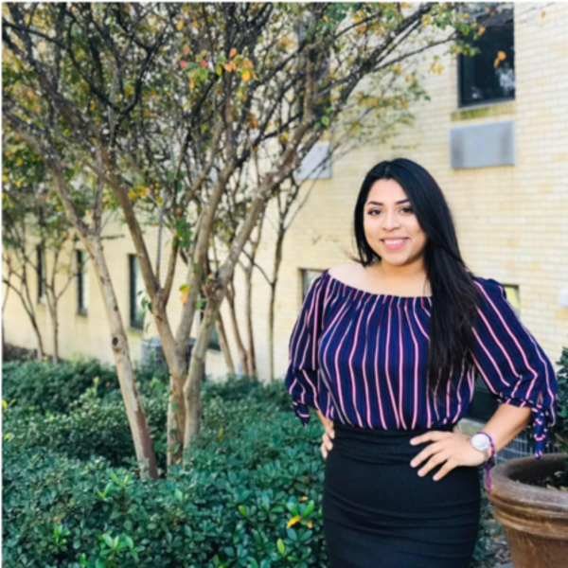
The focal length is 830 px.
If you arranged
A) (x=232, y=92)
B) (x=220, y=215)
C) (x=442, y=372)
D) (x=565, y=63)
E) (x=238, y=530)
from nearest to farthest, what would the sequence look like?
(x=442, y=372), (x=238, y=530), (x=232, y=92), (x=565, y=63), (x=220, y=215)

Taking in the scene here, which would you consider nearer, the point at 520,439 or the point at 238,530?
the point at 238,530

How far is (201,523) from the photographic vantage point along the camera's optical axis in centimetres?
422

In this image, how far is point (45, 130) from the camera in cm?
617

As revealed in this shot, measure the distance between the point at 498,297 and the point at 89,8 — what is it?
14.0 ft

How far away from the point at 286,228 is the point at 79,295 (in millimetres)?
9849

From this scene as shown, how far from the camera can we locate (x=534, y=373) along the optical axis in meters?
2.69

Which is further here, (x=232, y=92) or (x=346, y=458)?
(x=232, y=92)

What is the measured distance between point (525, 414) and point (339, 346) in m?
0.65

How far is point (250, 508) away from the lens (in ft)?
14.3

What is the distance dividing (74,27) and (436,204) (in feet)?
17.5

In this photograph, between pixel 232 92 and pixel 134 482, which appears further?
pixel 232 92

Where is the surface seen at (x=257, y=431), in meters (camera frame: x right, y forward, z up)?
(-0.19, 5.78, -1.03)

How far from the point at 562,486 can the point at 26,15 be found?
5786 millimetres

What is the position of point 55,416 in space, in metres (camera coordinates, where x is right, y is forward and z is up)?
(-2.03, 7.36, -1.17)

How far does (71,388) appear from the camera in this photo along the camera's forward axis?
32.1ft

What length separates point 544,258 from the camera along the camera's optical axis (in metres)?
8.15

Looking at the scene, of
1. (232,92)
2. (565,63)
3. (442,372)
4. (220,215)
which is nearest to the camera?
(442,372)

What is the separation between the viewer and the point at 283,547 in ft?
13.5

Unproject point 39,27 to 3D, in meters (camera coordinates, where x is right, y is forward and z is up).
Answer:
(-2.11, 7.14, 2.21)

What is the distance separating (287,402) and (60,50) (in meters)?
4.06

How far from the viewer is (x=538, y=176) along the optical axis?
8.20 meters

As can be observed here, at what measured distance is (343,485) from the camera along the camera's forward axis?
2.82 m
